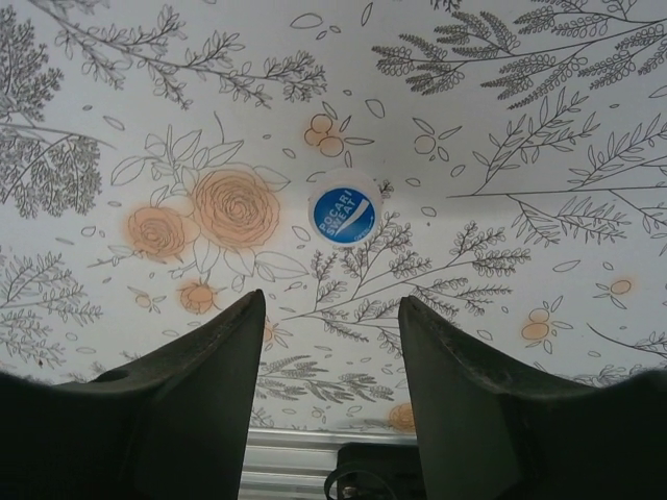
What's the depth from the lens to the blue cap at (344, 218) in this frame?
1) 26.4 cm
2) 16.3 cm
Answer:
2
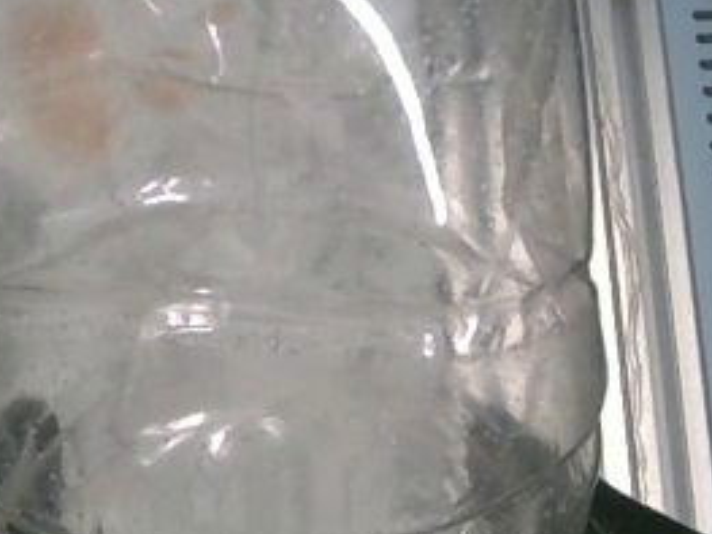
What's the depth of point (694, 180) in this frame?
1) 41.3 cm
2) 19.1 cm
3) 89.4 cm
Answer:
1
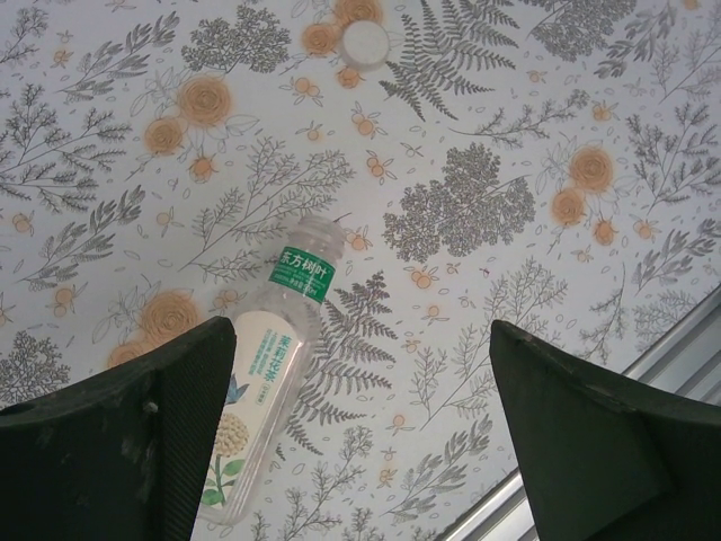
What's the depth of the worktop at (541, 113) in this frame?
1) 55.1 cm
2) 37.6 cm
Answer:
2
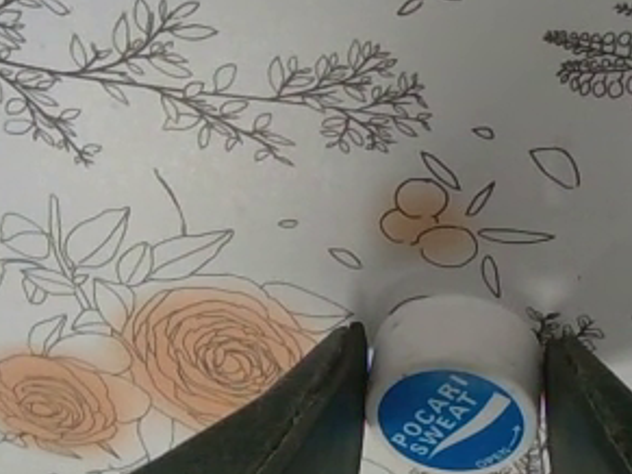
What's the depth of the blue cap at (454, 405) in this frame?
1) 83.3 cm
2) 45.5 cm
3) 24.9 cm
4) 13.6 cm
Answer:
4
